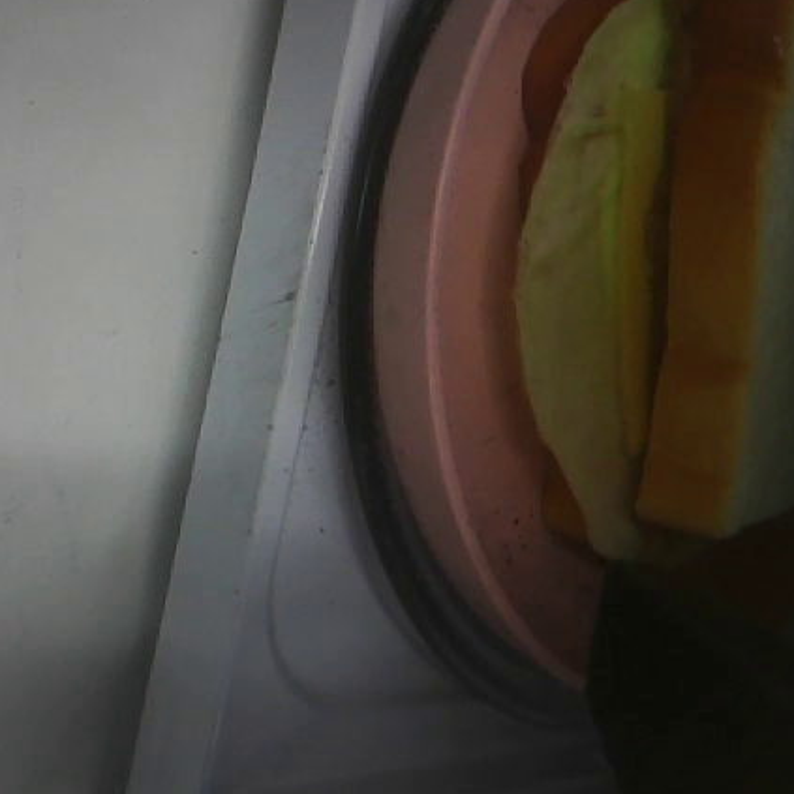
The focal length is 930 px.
> Please say if the sandwich located at (714, 256) is on the left or right of the tool.
right
> Tell me the distance from the viewpoint to the sandwich located at (714, 256). Answer in millimeters. Just the number.
195
